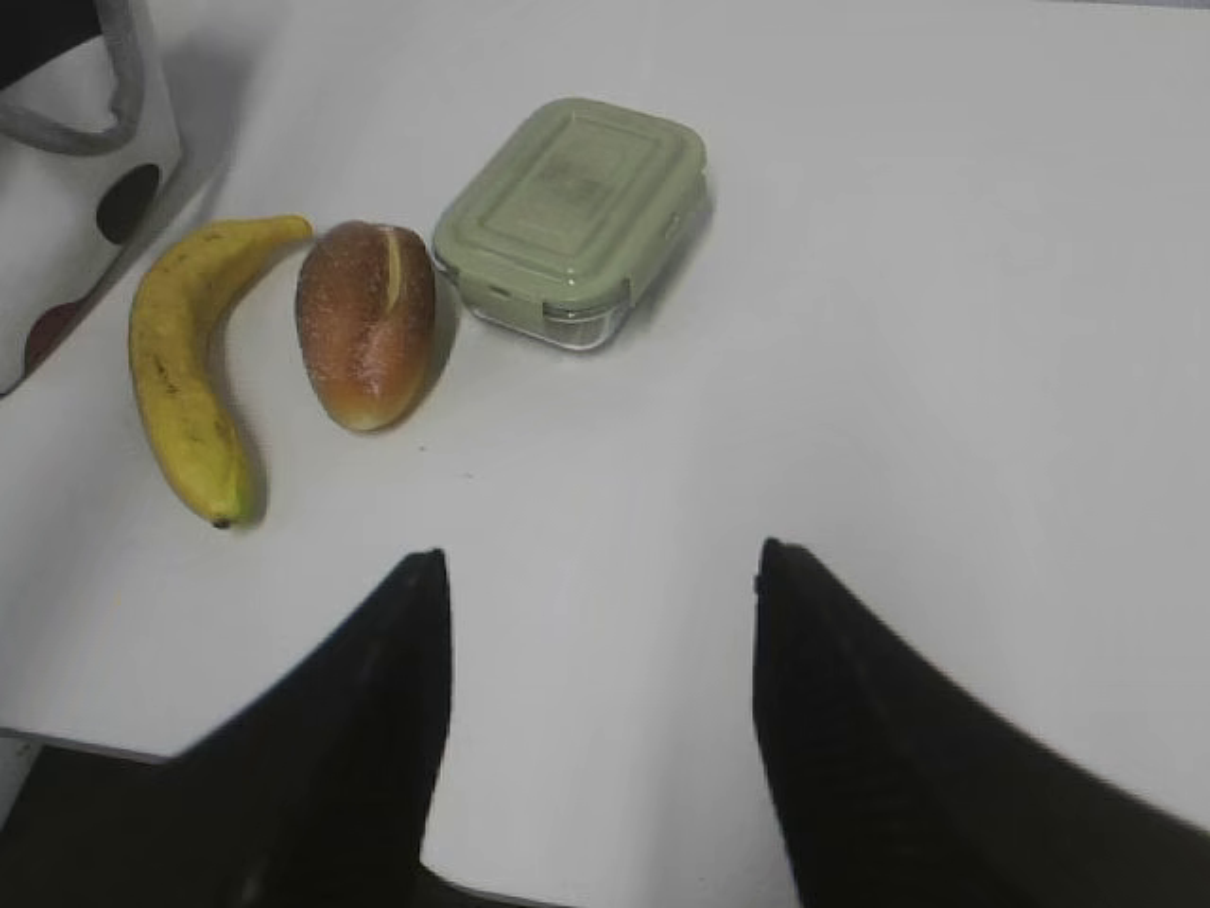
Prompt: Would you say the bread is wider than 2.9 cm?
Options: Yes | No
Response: Yes

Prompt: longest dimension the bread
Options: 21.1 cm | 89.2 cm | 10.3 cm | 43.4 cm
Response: 10.3 cm

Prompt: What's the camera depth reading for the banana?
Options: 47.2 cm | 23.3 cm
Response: 47.2 cm

